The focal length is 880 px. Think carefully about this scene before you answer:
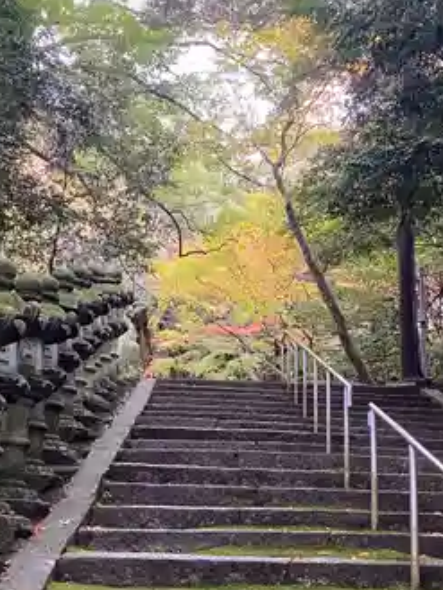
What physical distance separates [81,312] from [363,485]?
9.19 ft

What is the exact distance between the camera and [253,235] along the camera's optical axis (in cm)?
1509

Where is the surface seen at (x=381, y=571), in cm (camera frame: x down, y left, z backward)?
(157, -91, -496)

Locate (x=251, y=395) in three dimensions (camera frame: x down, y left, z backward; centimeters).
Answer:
(130, -39, -1132)

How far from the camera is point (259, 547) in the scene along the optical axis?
5.45m

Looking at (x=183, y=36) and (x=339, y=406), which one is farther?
(x=183, y=36)

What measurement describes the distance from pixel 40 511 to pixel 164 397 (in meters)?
5.23

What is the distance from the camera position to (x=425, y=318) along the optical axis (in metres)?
17.5

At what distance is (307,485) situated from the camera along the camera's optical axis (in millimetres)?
6812

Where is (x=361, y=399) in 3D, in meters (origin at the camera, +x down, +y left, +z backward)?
(1.29, -1.74, -10.86)

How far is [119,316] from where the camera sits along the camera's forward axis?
11701 mm

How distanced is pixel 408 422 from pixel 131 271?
5127mm

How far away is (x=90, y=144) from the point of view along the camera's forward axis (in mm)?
10795

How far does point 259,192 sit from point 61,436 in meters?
9.39

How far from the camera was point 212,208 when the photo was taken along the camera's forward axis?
16660mm

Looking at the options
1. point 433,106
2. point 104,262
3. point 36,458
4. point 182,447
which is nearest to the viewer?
point 36,458

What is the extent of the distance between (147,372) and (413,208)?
780 centimetres

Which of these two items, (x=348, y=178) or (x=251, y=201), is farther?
(x=251, y=201)

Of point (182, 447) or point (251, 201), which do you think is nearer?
point (182, 447)

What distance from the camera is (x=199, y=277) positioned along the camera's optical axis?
1493cm

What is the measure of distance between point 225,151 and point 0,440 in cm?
1030

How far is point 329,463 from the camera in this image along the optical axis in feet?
24.2

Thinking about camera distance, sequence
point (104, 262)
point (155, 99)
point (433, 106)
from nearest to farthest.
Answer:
1. point (433, 106)
2. point (104, 262)
3. point (155, 99)
